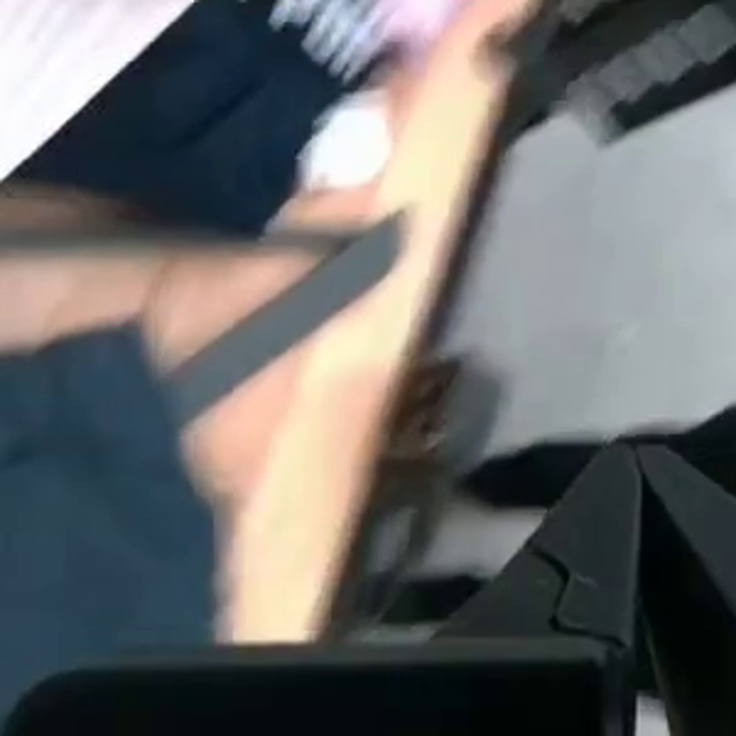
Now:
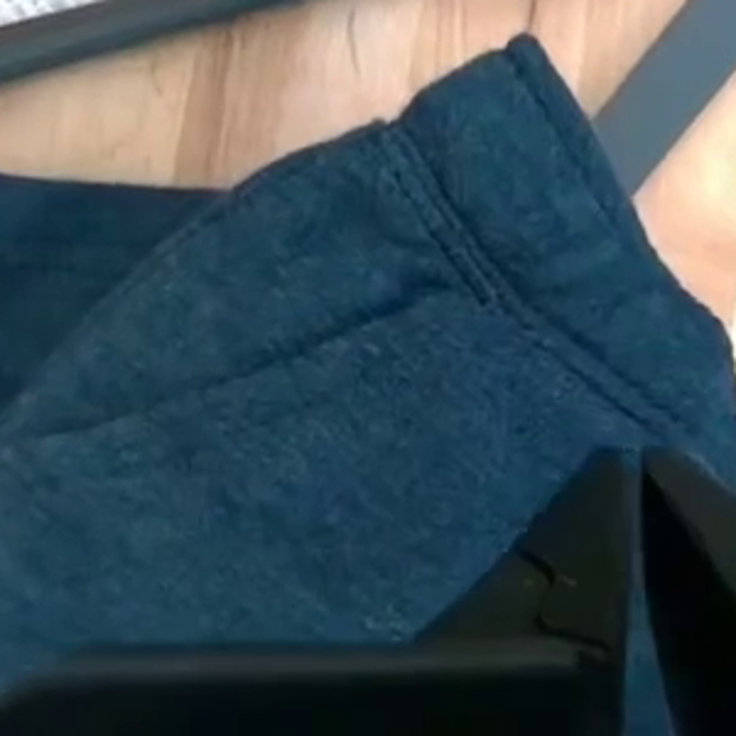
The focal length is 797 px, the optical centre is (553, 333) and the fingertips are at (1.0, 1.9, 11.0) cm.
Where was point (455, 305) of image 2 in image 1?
[49, 463]
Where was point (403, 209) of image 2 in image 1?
[28, 405]
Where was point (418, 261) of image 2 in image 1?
[32, 435]
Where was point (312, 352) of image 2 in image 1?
out of view
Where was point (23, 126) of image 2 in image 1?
out of view
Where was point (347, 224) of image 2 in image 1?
out of view
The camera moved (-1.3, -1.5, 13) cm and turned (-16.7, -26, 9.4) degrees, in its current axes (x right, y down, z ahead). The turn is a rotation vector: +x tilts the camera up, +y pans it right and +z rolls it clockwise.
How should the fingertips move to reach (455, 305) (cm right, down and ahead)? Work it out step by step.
Match in image 1: (49, 463)
Lens distortion: too large to triangulate
Estimated depth ≈ 15.9 cm
Right of the camera = (x - centre x) · depth / focal length = (455 - 553) · 15.9 / 797 = -2.0 cm
Down from the camera = (y - centre y) · depth / focal length = (305 - 333) · 15.9 / 797 = -0.6 cm
Offset = (right, down, depth) - fingertips = (-2.0, -0.6, 15.9) - (1.0, 1.9, 11.0) = (-3.0, -2.5, 4.9) cm
Is that point where the fingertips would close? no
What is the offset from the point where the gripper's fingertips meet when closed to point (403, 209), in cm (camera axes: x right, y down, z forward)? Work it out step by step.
Match in image 1: (28, 405)
Lens distortion: too large to triangulate
Estimated depth ≈ 15.8 cm
Right of the camera = (x - centre x) · depth / focal length = (403 - 553) · 15.8 / 797 = -3.0 cm
Down from the camera = (y - centre y) · depth / focal length = (209 - 333) · 15.8 / 797 = -2.5 cm
Offset = (right, down, depth) - fingertips = (-3.0, -2.5, 15.8) - (1.0, 1.9, 11.0) = (-4.0, -4.4, 4.8) cm
Is that point where the fingertips would close? no
